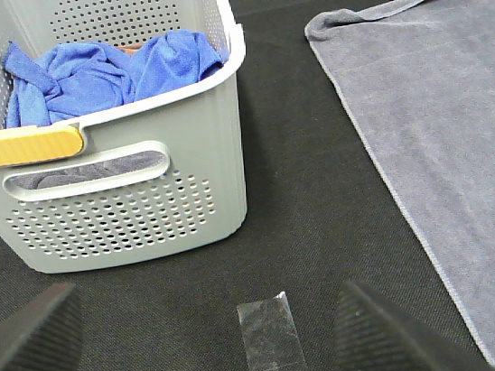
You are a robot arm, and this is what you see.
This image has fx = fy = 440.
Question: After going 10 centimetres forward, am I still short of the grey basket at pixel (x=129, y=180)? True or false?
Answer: true

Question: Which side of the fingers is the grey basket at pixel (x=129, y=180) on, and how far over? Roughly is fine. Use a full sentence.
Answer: The arm's lateral step to align the jaws with the grey basket at pixel (x=129, y=180) is 6 centimetres to the left.

